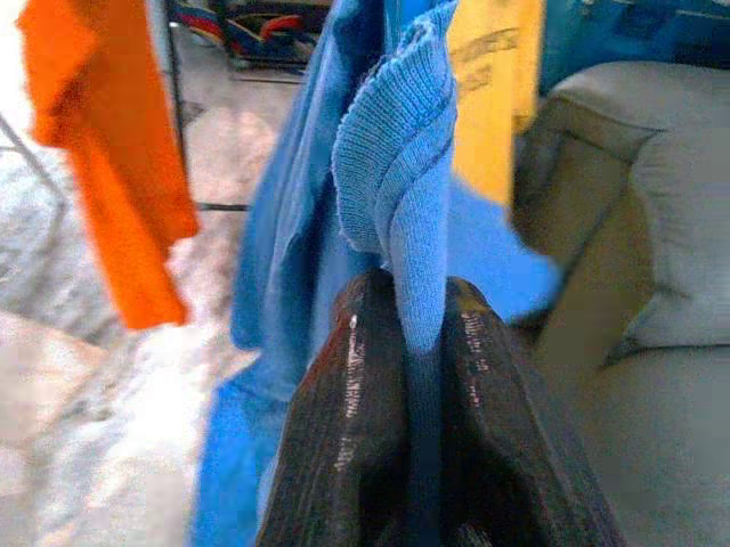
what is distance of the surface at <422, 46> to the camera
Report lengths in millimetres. 64
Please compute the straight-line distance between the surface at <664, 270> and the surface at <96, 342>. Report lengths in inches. 36.2
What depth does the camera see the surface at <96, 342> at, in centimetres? 87.6
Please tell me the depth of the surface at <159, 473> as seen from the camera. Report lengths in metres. 0.738
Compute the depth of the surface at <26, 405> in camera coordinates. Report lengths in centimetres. 79.5
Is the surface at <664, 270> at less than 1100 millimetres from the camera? yep
